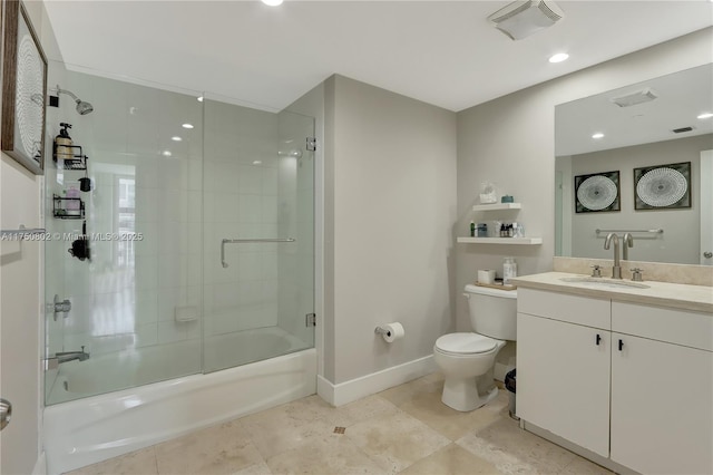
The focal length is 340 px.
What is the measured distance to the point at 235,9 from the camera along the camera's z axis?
169 centimetres

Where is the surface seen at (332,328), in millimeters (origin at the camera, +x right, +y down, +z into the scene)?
(-167, 635, 2375)

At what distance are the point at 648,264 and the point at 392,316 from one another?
1.64m

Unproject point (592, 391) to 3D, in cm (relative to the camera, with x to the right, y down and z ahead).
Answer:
(117, 77, 169)

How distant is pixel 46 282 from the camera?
1.75 metres

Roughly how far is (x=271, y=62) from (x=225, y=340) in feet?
6.41

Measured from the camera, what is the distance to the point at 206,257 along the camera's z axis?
101 inches

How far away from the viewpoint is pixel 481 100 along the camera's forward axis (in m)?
2.80

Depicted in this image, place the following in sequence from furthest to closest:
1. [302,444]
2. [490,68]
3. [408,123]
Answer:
[408,123] → [490,68] → [302,444]

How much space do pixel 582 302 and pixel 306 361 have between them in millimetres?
1775

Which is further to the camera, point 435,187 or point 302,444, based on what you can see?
point 435,187

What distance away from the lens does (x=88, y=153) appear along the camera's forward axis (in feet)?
6.96

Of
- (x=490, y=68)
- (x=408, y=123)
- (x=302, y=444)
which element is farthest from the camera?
(x=408, y=123)

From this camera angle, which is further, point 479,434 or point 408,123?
point 408,123

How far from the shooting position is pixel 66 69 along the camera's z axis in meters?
1.95

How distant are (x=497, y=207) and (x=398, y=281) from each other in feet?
3.09

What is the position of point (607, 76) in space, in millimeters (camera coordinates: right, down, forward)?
(1595, -1022, 2156)

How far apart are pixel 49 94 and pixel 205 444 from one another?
6.68ft

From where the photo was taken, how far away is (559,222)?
2371 mm

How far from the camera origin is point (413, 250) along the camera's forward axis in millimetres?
2783

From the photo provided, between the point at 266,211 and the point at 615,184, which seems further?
the point at 266,211

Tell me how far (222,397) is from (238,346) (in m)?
0.41

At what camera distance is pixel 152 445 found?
1.89 metres
